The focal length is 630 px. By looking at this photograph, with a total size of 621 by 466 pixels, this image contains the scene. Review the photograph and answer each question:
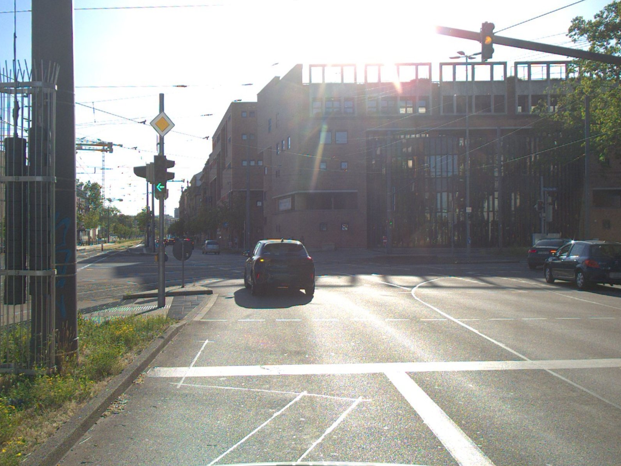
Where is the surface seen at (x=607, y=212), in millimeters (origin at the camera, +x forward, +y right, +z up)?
(71058, 33254, 2167)

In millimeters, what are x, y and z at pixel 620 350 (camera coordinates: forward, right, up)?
(8739, 4251, -1543)

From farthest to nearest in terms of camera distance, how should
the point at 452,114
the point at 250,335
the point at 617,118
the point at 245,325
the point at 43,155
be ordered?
the point at 452,114 > the point at 617,118 > the point at 245,325 > the point at 250,335 > the point at 43,155

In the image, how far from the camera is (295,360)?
7869 mm

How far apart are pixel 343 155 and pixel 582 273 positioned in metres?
51.8

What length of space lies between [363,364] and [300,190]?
2493 inches

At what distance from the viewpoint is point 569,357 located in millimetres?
8280

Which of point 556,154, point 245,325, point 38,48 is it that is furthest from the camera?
point 556,154

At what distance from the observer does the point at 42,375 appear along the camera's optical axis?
20.7ft

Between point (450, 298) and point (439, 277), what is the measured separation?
303 inches

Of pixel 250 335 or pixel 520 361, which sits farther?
pixel 250 335

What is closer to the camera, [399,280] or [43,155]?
[43,155]

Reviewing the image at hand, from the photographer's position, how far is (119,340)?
27.8 ft

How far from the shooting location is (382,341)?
30.5 feet

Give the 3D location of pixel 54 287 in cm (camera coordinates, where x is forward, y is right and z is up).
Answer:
(636, -262, -53)

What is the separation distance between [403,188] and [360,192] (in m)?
4.83

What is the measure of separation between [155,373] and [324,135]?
230 feet

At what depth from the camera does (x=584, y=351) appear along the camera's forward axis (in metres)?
8.73

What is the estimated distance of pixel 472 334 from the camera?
1007 cm

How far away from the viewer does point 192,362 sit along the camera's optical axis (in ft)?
24.8

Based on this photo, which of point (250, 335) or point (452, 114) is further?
point (452, 114)

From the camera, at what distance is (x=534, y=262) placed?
29.5 m

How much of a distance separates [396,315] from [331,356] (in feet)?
14.4
